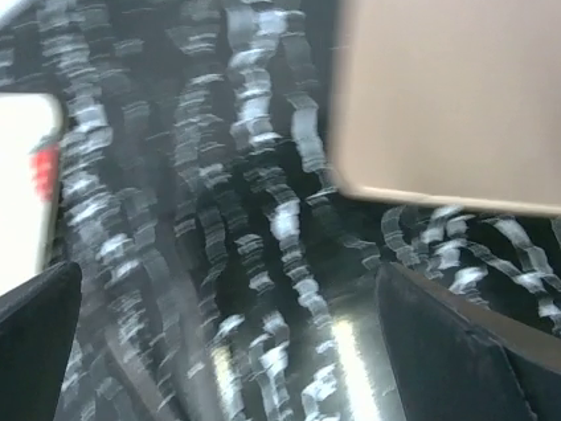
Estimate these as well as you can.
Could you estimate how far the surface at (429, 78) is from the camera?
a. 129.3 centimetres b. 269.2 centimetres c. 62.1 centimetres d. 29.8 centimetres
d
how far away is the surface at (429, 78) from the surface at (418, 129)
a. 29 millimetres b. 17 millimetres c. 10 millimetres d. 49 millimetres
a
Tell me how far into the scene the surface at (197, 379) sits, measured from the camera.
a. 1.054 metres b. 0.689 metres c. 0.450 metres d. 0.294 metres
c
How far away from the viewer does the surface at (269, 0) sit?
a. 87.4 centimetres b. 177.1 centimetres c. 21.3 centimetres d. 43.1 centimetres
d
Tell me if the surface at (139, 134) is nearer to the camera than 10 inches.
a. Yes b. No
b
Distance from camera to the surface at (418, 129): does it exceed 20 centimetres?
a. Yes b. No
a
